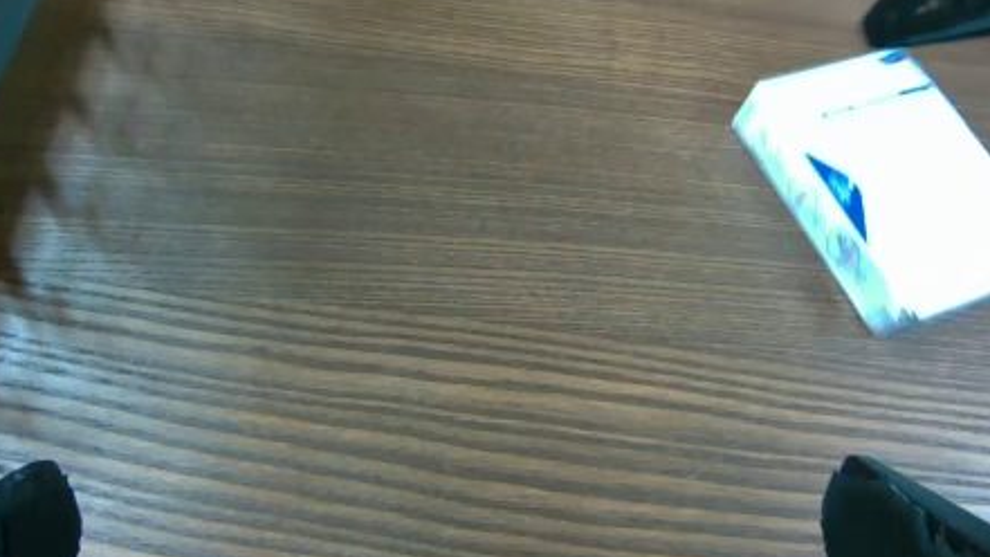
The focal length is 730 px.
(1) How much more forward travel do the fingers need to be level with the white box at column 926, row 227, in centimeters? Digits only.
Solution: 17.4
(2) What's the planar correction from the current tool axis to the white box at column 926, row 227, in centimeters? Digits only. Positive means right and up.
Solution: 17.5, -4.2
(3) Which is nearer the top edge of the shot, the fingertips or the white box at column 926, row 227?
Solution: the white box at column 926, row 227
